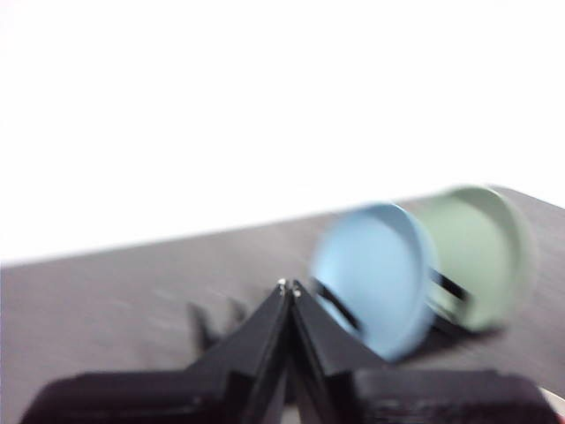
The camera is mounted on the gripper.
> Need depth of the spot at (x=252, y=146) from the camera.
The spot at (x=252, y=146) is at a depth of 85.5 cm.
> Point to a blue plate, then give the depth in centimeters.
(x=375, y=274), 51.1 cm
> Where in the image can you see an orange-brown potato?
I don't see an orange-brown potato.
